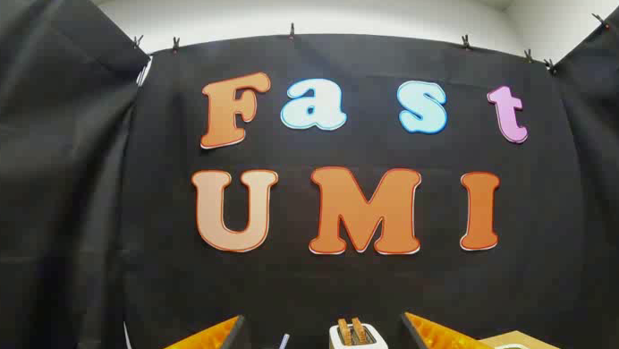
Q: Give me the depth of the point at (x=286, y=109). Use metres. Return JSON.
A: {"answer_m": 1.014}
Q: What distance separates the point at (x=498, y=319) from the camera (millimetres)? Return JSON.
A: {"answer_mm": 772}
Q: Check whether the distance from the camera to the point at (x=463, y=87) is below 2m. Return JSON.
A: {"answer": true}
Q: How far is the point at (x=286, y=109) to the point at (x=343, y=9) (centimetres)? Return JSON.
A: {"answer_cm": 98.4}
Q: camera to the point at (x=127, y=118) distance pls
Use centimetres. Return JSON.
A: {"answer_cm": 103.0}
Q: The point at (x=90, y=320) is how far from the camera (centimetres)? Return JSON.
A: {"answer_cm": 63.0}
